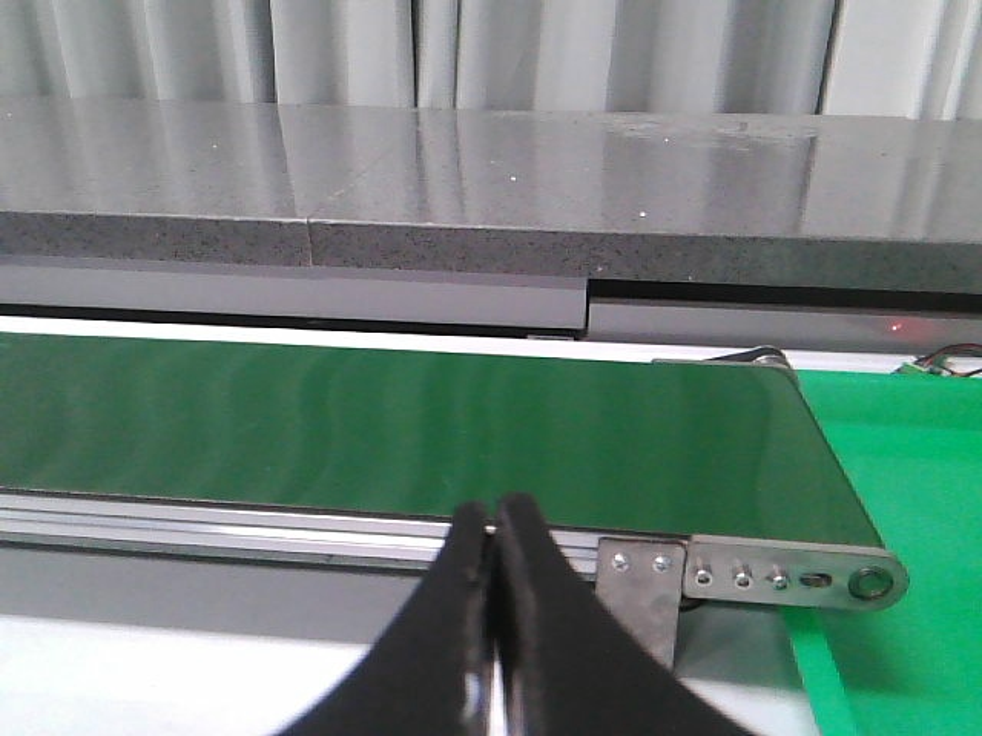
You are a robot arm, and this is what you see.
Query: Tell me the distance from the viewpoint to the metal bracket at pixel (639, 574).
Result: approx. 30.3 centimetres
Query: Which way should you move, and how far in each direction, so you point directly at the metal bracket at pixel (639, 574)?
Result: right by 5.7 centimetres, down by 11.9 centimetres
